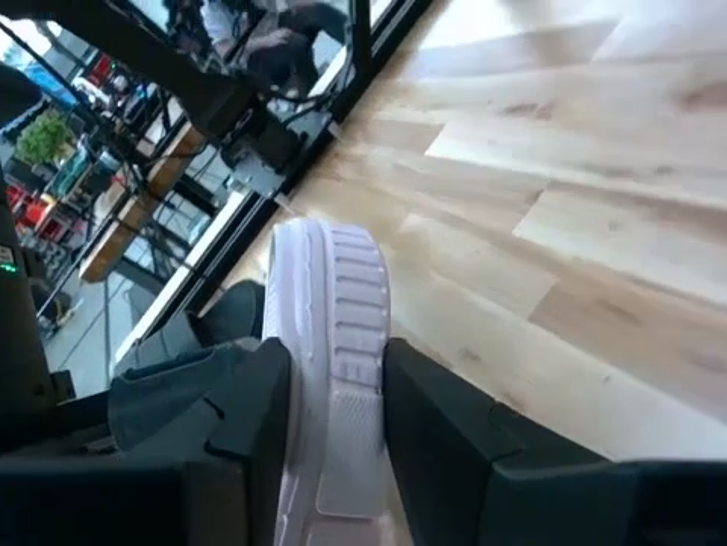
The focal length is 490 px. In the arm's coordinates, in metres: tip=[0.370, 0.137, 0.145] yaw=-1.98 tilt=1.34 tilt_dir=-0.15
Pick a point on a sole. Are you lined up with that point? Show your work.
Sole: at (326, 308)
Spot straight below the gripper: (342, 363)
Gap right in the picture ≈ 0.007 m (measured parallel to the ground, though from here the point appears left of the landing spot)
Gap up in the picture ≈ 0.004 m
Picture right, in the arm's axes = (cos(yaw), sin(yaw)) = (cos(-1.98), sin(-1.98)) = (-0.398, -0.917)
Picture up, in the arm's axes = (-sin(yaw), cos(yaw)) = (0.917, -0.398)
Move = gap right × picture right + gap up × picture up = 0.007 × (-0.398, -0.917) + 0.004 × (0.917, -0.398) = (0.001, -0.008) m
Goal = tip + move = (0.370, 0.137) + (0.001, -0.008) = (0.371, 0.129) m
Length of the move = √(0.001² + (-0.008)²) = 0.008 m
Lined up (within 0.02 m)? 0.008 < 0.02, so yes
